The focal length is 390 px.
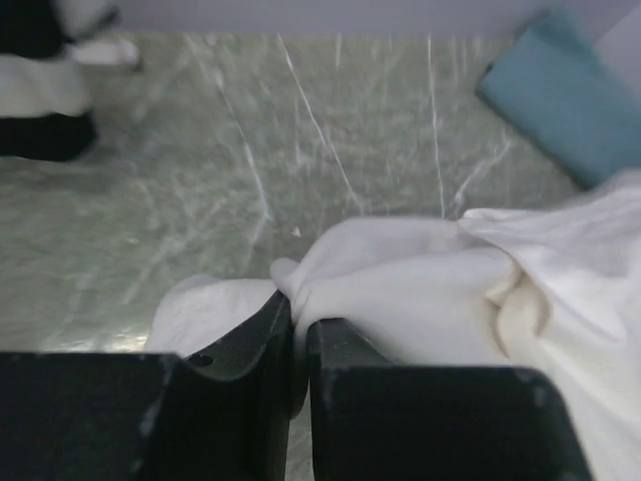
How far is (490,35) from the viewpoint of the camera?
638mm

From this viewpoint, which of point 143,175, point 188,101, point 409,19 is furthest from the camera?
point 409,19

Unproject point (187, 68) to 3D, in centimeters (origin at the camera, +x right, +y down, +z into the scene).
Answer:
(-16.5, -21.9, 48.9)

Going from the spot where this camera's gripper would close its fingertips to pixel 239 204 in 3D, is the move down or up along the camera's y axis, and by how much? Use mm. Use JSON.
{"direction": "up", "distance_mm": 62}

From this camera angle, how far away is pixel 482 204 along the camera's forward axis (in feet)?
1.761

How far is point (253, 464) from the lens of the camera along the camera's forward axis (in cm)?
6.5

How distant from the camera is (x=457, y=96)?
1.922 feet

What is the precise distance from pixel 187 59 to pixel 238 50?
2.67 inches

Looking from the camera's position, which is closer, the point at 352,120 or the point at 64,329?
the point at 64,329

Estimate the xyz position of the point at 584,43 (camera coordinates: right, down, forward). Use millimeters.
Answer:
(427, -321, 623)

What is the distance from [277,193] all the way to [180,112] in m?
0.153

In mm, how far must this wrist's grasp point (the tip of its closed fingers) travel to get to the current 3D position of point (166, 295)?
298

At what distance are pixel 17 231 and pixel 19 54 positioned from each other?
0.205 metres

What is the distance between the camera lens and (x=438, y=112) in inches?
22.32

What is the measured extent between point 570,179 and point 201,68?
55.6 centimetres

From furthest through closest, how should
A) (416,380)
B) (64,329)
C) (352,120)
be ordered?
1. (352,120)
2. (64,329)
3. (416,380)

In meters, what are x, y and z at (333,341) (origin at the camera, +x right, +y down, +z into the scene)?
(0.003, 0.022, 0.088)

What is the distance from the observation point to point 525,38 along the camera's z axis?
61.8 centimetres

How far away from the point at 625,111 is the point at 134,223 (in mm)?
724

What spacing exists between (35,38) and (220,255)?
0.244m

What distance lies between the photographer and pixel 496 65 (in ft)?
1.924

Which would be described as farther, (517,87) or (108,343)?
(517,87)

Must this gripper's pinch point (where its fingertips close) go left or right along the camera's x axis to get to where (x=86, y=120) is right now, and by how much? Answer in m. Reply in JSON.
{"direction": "left", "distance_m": 0.191}

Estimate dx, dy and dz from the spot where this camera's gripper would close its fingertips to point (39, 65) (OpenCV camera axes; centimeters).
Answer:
(-18.3, -13.8, 11.3)

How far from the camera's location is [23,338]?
362 mm

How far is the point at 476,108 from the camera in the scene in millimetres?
589

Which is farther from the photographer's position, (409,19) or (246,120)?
(409,19)
